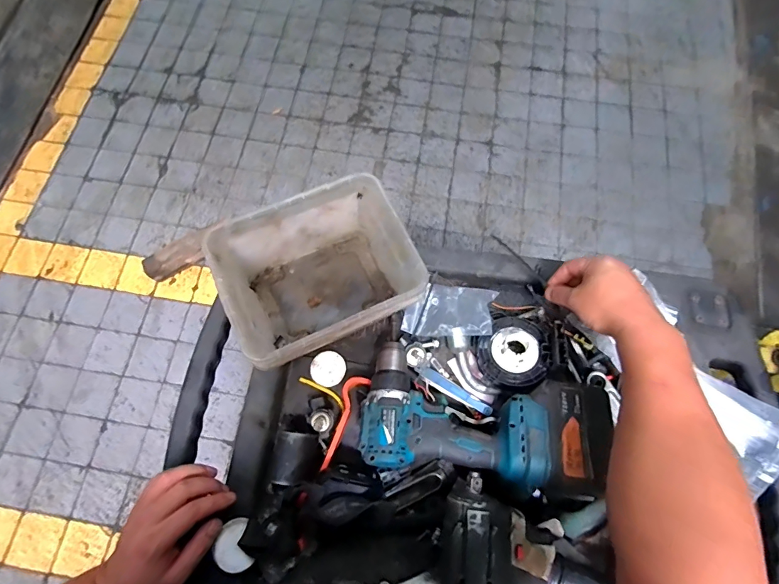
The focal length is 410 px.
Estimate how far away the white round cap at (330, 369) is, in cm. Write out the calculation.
Edge pixels: (328, 350), (328, 387)
True size across the view ≈ 5.0 cm
Size in pixels = 387 - 350 = 37 px
Depth = focal length × true size / size in pixels = 410 × 5.0 / 37 = 55.4 cm
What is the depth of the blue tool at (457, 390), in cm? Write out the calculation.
Edge pixels: (418, 369), (491, 414)
True size across the view ≈ 10.9 cm
Size in pixels = √((491 - 418)² + (414 - 369)²) = 86 px
Depth = focal length × true size / size in pixels = 410 × 10.9 / 86 = 52.0 cm
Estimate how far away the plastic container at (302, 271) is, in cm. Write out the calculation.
Edge pixels: (223, 306), (405, 227)
True size across the view ≈ 23.4 cm
Size in pixels = √((405 - 223)² + (306 - 227)²) = 198 px
Depth = focal length × true size / size in pixels = 410 × 23.4 / 198 = 48.5 cm
